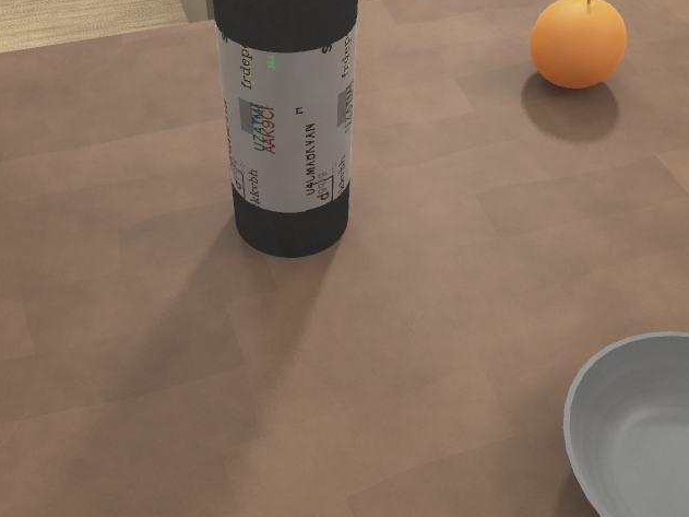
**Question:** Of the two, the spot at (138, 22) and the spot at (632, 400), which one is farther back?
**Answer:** the spot at (138, 22)

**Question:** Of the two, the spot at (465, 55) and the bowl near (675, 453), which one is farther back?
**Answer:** the spot at (465, 55)

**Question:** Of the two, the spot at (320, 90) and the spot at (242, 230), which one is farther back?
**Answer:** the spot at (242, 230)

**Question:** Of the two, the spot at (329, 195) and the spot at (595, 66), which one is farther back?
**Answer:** the spot at (595, 66)

